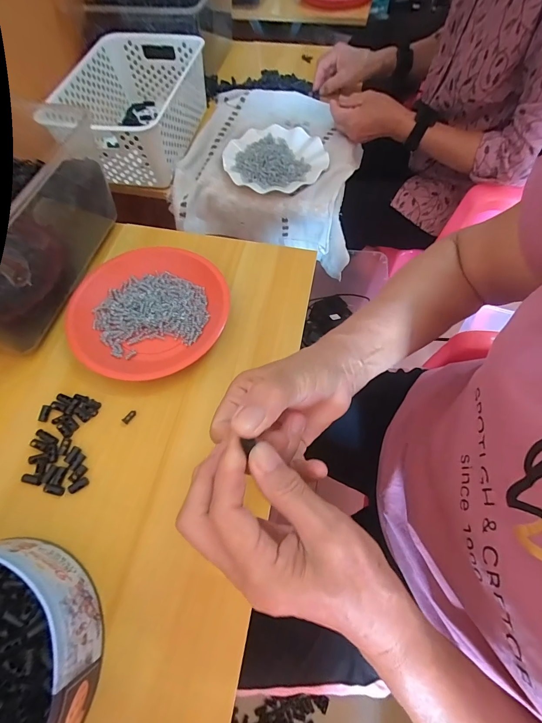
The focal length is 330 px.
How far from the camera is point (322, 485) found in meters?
0.529

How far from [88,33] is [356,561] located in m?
1.040

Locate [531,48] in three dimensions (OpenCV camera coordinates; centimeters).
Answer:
(34.6, -41.5, 43.9)

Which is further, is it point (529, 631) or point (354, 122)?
point (354, 122)

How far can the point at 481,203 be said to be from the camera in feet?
1.904

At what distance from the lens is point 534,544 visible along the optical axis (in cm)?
17.5

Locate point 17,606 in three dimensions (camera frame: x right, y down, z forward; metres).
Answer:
(-0.210, 0.202, 0.274)

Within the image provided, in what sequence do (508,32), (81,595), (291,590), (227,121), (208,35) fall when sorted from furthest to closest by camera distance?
(208,35) → (227,121) → (508,32) → (81,595) → (291,590)

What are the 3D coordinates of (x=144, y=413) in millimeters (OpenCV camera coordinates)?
(-144, 59, 377)

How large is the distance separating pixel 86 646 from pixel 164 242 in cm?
46.2

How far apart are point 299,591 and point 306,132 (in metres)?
0.731

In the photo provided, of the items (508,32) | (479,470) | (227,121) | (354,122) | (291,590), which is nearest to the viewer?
(291,590)

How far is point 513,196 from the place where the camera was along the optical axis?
0.553 meters

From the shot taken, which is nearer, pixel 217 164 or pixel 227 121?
pixel 217 164

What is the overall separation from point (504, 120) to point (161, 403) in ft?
2.317

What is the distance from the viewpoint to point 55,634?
23.1 cm

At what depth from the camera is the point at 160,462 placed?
36.2cm

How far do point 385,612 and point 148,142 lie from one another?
647 mm

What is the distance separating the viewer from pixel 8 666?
0.838 feet

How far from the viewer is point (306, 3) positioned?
3.085ft

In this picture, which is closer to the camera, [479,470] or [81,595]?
[479,470]

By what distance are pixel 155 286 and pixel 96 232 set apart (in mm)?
128

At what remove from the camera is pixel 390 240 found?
28.96 inches
